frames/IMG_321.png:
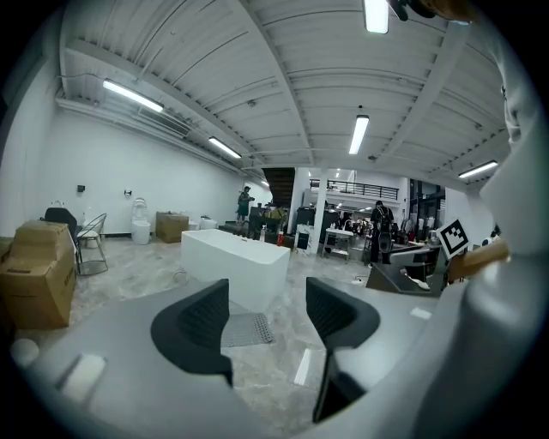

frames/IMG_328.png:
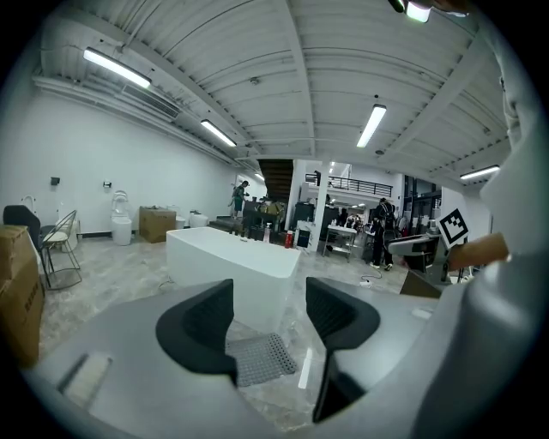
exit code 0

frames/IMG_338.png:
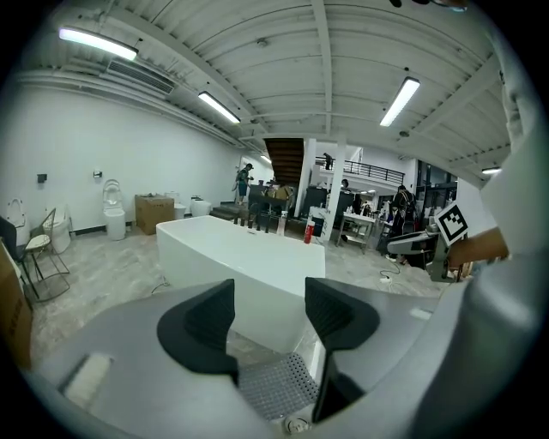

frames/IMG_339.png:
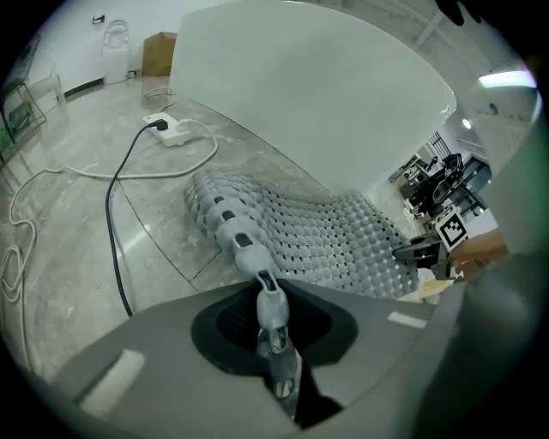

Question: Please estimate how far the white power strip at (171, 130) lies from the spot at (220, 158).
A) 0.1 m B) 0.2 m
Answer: B

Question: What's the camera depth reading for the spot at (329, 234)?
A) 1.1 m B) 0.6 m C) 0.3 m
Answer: C

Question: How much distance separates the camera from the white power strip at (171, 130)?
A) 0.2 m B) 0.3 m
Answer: B

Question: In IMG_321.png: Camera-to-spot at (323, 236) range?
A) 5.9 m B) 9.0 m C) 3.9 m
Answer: C

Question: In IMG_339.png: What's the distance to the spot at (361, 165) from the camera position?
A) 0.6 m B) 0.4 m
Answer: B

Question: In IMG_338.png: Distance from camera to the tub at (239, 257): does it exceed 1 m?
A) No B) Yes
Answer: A

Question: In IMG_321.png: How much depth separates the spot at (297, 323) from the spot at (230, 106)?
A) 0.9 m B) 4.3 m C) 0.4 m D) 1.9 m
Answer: A

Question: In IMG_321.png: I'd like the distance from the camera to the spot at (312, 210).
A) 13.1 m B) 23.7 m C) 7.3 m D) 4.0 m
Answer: D

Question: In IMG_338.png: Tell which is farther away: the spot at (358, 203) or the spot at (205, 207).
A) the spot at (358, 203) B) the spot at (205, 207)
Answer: A

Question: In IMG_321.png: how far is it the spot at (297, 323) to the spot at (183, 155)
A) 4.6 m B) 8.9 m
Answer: A

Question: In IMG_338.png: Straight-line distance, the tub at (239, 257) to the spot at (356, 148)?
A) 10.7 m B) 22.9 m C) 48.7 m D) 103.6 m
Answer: A

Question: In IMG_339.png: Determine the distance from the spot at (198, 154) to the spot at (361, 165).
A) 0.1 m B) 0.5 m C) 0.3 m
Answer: B

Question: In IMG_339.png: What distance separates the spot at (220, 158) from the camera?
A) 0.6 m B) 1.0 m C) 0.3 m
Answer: C

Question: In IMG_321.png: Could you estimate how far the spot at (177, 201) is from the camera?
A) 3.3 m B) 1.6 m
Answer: A

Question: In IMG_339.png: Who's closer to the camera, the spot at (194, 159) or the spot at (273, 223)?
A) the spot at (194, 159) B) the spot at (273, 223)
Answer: B

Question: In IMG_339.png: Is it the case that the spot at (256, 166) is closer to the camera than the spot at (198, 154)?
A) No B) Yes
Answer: A

